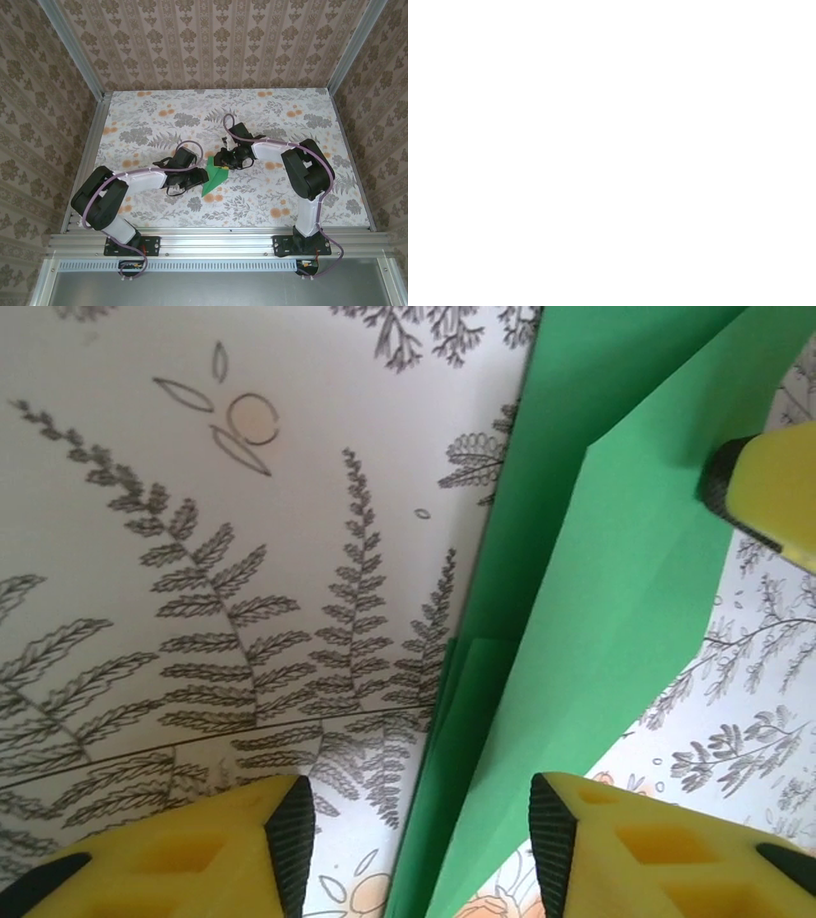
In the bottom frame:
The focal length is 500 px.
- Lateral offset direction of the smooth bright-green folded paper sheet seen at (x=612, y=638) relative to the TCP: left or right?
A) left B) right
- B
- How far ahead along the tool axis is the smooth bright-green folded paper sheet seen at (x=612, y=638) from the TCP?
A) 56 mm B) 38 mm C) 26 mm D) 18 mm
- B
